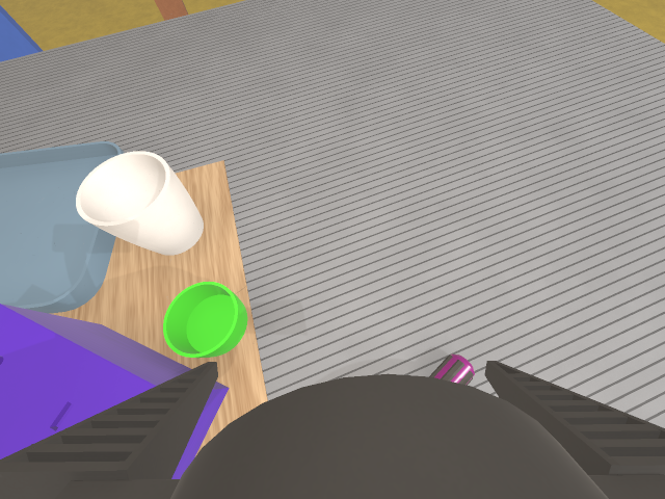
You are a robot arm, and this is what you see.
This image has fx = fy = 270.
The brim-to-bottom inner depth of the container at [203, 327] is 1 in.
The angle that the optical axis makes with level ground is 65 degrees.
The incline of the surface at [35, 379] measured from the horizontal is 0 degrees.
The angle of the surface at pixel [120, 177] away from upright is 4 degrees.
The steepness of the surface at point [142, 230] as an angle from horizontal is 86 degrees.
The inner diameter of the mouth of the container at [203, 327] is 2 in.
